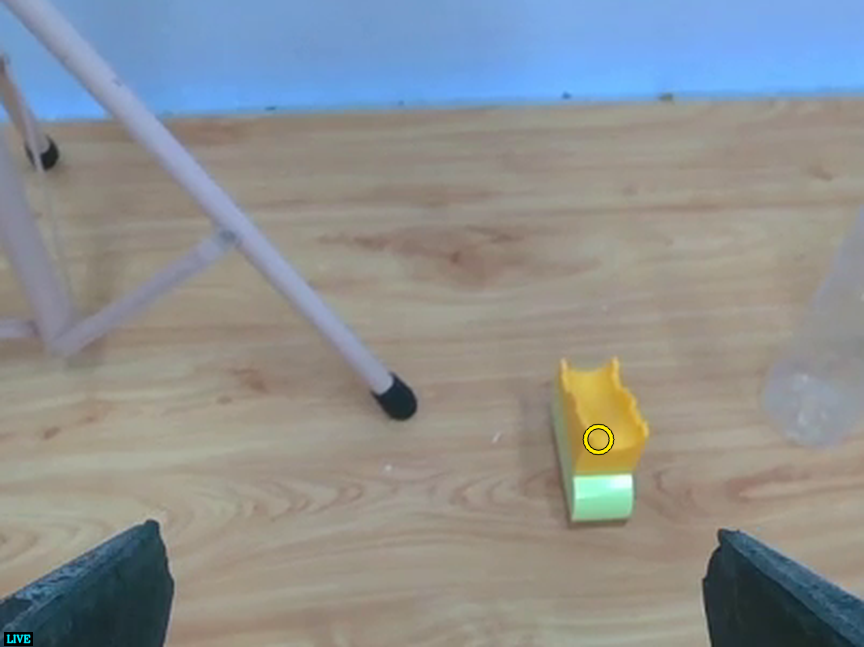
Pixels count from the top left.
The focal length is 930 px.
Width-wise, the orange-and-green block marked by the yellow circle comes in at 0.05m.
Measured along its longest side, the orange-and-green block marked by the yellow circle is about 0.08m.
